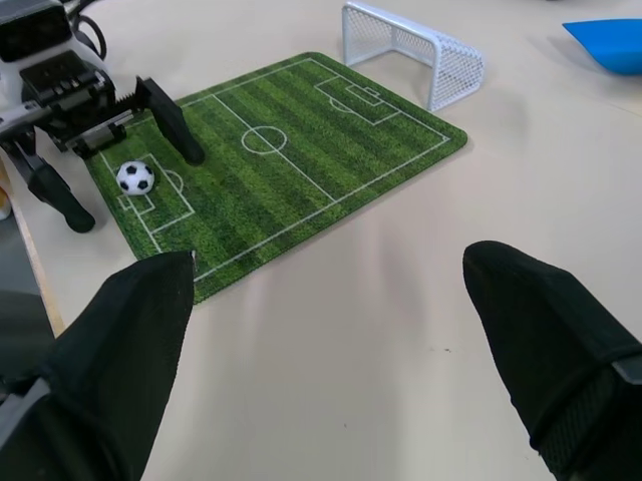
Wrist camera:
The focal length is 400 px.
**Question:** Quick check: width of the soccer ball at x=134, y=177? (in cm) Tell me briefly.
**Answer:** I'd estimate 2.3 centimetres.

